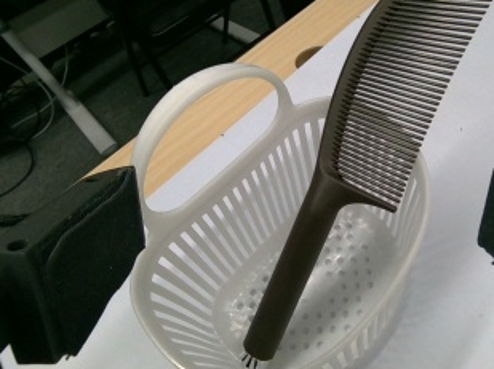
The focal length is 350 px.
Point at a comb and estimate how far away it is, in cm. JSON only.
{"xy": [421, 24], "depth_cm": 14.0}
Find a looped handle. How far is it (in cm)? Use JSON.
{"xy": [221, 74], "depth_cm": 13.5}
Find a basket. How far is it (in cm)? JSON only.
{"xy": [207, 259], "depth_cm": 19.1}
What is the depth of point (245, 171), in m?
0.18
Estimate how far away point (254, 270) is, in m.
0.22
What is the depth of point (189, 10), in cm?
93.5
